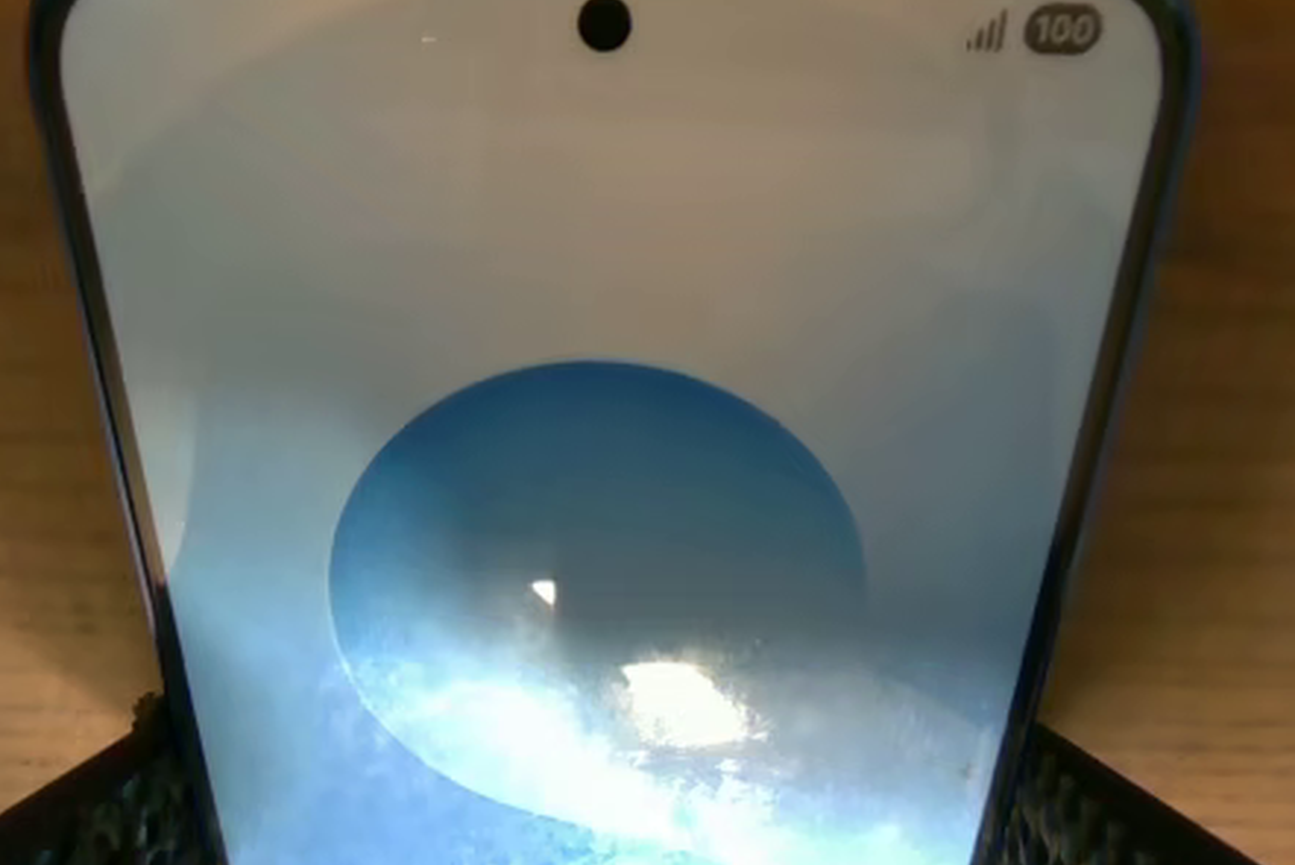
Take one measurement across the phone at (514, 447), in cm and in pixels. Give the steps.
Real size ≈ 7.4 cm
Edges: (115, 447), (1100, 447)
Size in the image = 1100 - 115 = 985 px
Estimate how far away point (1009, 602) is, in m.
0.08
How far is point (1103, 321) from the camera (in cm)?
6.6
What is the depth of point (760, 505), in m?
0.07
